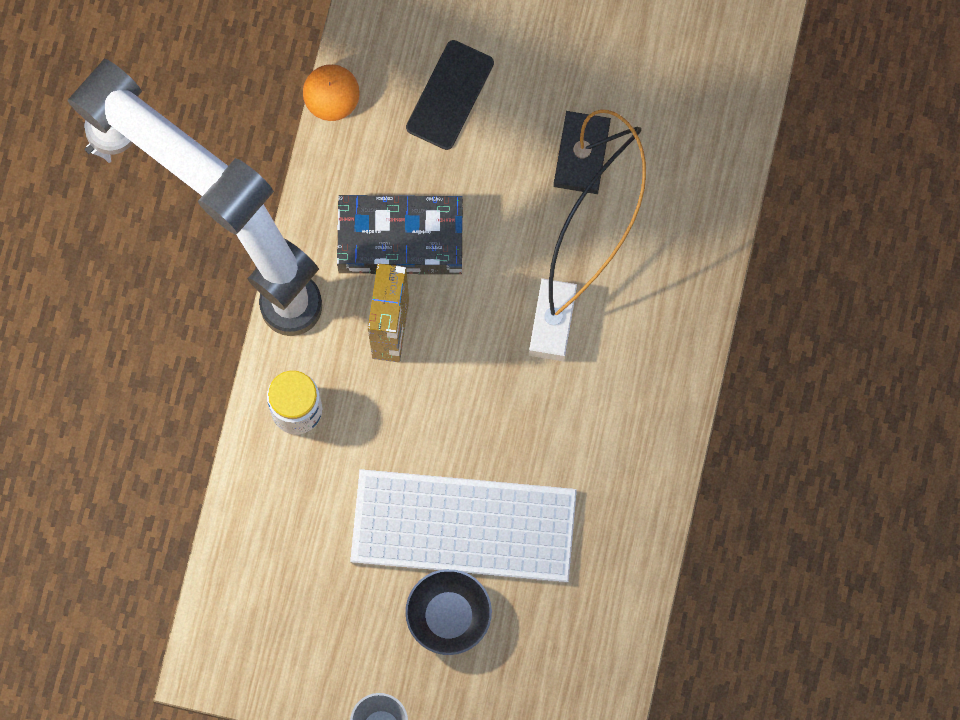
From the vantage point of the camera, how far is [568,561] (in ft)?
14.567

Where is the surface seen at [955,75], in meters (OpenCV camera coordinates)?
(0.808, -0.483, 5.492)

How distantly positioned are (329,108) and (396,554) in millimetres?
633

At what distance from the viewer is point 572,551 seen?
445.7cm

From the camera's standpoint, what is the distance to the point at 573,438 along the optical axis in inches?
176.80

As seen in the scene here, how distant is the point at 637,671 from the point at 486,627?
217 millimetres

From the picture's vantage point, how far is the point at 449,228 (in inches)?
177.04

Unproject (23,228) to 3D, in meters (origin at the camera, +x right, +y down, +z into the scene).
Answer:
(-0.767, -0.221, 5.436)

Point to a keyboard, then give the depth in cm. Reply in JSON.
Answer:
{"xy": [463, 526], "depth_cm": 444.7}

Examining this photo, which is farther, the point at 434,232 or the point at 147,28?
the point at 147,28

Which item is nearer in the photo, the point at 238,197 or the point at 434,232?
the point at 238,197

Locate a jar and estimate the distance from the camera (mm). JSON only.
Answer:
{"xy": [294, 402], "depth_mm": 4385}

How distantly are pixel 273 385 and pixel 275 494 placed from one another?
0.568 ft

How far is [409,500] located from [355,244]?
1.194ft

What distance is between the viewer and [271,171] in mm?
5457

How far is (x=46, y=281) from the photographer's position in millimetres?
5417

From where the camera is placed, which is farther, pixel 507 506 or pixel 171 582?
pixel 171 582

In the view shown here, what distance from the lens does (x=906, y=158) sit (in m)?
5.461

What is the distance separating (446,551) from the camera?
174.92 inches
